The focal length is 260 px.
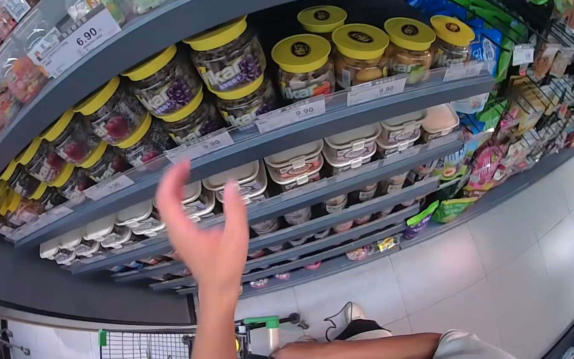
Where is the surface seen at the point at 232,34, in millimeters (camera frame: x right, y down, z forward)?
(-57, -165, 260)

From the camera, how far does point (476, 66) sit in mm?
345

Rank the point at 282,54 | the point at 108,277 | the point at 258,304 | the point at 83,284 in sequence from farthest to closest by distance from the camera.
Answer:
the point at 258,304
the point at 108,277
the point at 83,284
the point at 282,54

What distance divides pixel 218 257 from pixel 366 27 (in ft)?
1.235

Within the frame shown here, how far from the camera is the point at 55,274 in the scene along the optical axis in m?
0.529

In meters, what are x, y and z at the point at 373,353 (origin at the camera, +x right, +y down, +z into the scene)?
(0.164, 0.307, 0.376)

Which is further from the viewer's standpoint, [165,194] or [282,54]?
[282,54]

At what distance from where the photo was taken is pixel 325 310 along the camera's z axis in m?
1.373

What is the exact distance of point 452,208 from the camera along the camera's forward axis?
1202mm

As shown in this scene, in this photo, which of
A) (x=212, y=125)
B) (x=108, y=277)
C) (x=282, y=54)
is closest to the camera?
(x=282, y=54)

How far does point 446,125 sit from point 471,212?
1.165m

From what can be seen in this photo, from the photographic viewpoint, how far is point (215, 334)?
0.266 metres

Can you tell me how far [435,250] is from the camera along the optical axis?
4.530 feet

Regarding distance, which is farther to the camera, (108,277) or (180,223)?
(108,277)

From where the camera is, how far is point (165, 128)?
366 millimetres

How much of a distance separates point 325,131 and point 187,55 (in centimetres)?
23.6

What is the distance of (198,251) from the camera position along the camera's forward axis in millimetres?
247

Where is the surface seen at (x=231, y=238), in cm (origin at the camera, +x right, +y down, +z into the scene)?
(-5.5, 5.9, 25.4)

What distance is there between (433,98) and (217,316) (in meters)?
0.464

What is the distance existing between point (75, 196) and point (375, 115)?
0.541m

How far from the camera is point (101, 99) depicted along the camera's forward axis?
10.24 inches

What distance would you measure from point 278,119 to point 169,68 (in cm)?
16.3
